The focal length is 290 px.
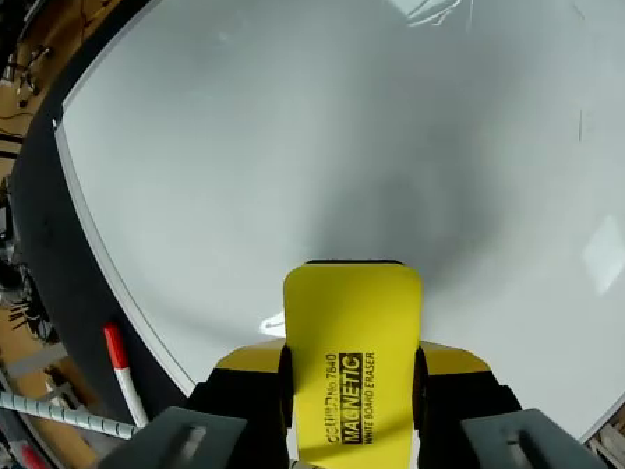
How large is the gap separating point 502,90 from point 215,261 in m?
0.210

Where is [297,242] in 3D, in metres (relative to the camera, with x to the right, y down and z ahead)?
(-0.008, 0.004, 0.166)

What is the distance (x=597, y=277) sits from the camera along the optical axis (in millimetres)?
134

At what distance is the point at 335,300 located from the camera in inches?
3.66

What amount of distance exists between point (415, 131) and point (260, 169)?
0.091 m

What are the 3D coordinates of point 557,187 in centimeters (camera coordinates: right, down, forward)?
(15.4, -2.8, 13.7)

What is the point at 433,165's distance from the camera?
5.94 inches

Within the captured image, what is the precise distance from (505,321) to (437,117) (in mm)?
133

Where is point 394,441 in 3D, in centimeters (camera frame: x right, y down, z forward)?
(2.7, 7.9, 8.8)

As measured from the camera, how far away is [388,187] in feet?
0.511

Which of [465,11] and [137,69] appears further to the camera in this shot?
[137,69]

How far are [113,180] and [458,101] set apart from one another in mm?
247

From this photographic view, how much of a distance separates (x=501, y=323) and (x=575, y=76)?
19.0 centimetres

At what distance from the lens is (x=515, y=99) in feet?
0.453

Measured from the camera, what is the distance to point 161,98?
17.6 cm

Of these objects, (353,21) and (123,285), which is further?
(123,285)

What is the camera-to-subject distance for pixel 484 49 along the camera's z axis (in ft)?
0.455

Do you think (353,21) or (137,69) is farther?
(137,69)

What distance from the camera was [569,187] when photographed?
0.135 metres

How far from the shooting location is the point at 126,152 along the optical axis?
184 millimetres

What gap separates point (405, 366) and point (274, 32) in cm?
20.0
